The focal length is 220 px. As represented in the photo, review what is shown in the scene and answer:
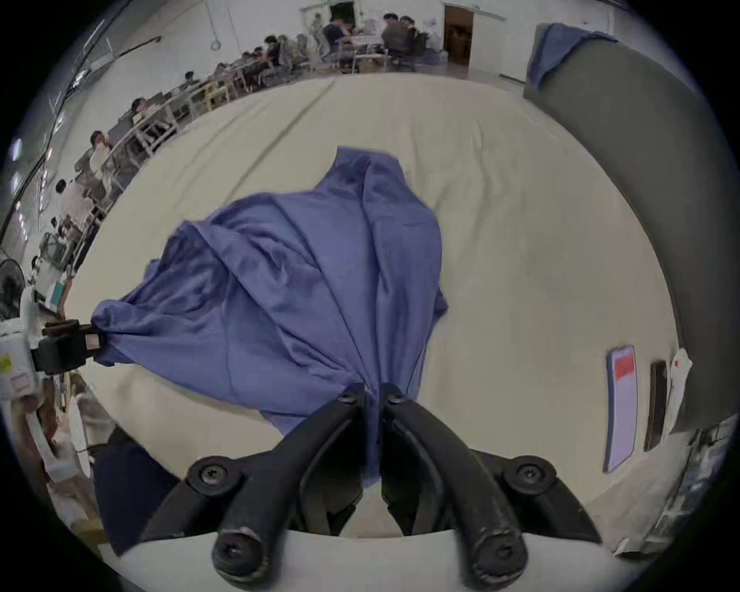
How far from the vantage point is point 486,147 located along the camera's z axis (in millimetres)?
324

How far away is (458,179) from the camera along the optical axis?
0.915 ft

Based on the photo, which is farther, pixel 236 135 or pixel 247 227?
pixel 236 135

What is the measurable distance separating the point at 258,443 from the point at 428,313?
0.651ft

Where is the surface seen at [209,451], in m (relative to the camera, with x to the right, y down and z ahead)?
(-0.175, 0.169, 0.156)

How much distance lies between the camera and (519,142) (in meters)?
0.344

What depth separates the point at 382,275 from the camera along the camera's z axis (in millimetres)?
144

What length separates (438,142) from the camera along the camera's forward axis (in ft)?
1.072

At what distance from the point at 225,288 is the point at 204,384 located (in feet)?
0.316

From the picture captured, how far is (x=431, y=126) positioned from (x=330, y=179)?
0.318 meters

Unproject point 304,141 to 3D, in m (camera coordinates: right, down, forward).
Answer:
(-0.130, -0.307, 0.354)

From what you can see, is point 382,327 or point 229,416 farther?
point 229,416

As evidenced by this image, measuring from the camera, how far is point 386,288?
141 millimetres

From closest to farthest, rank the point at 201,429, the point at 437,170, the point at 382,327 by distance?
the point at 382,327 < the point at 201,429 < the point at 437,170

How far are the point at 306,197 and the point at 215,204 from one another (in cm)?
24.9

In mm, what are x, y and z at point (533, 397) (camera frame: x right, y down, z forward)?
(160, 99, 161)

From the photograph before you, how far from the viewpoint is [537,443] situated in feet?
0.462

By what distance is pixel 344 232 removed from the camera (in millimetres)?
161

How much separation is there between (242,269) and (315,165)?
24.6 centimetres

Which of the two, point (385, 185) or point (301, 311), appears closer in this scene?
point (301, 311)

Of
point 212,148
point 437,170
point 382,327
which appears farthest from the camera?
point 212,148

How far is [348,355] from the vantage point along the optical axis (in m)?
0.133

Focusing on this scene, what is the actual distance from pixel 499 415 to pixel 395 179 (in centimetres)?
23.5
